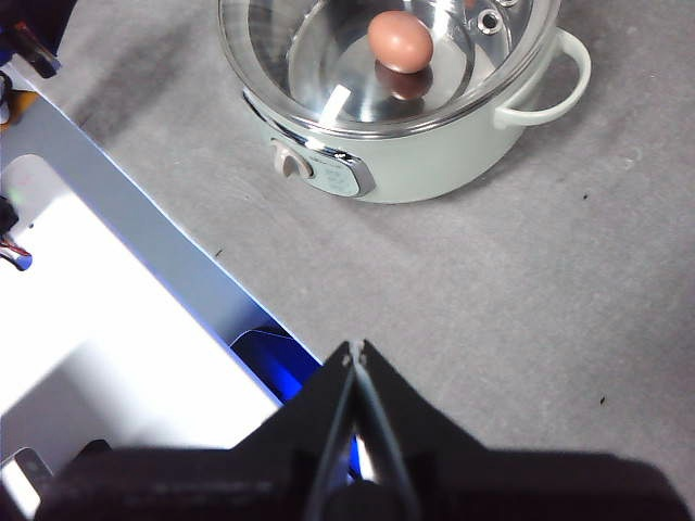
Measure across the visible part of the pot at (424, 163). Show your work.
Physical size ≈ 22.6 cm
Opposite edges: (247, 102), (577, 102)
Apparent size = 577 − 247 = 330 px
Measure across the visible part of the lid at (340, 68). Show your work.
Physical size ≈ 20.0 cm
Opposite edges: (234, 68), (523, 68)
Apparent size = 523 − 234 = 289 px
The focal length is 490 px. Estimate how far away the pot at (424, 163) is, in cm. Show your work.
Distance = focal length × physical size / apparent size = 490 × 22.6 / 330 = 33.6 cm
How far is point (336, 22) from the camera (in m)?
0.454
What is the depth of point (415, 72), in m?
0.396
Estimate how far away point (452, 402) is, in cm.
39.5
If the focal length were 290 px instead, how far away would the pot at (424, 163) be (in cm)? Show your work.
Distance = focal length × physical size / apparent size = 290 × 22.6 / 330 = 19.9 cm
